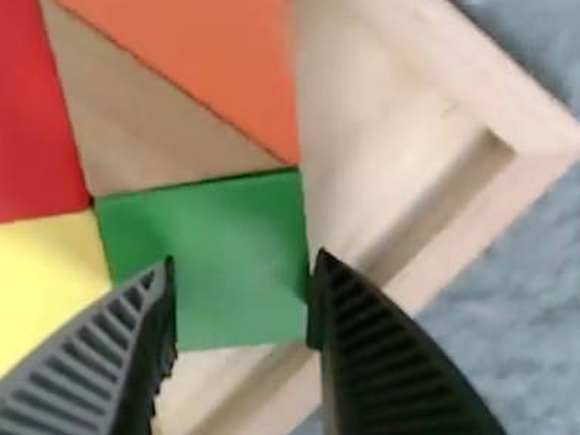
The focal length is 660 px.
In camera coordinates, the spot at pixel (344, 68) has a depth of 4.0 inches.
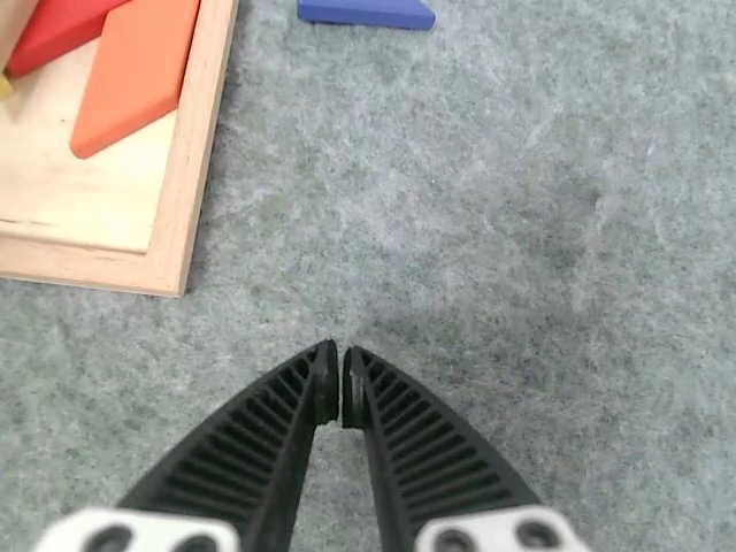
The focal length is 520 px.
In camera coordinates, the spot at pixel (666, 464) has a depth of 6.5 inches.
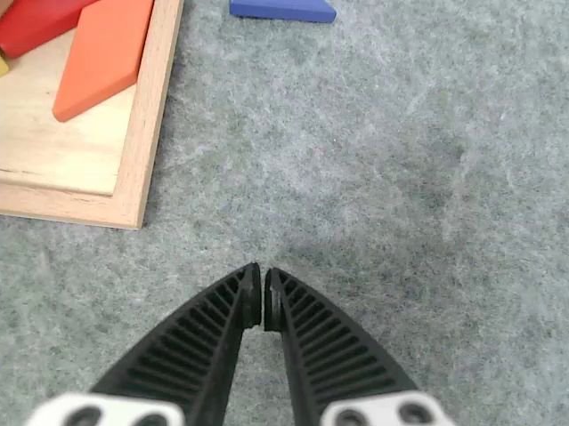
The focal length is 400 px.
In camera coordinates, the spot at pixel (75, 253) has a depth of 6.1 inches.
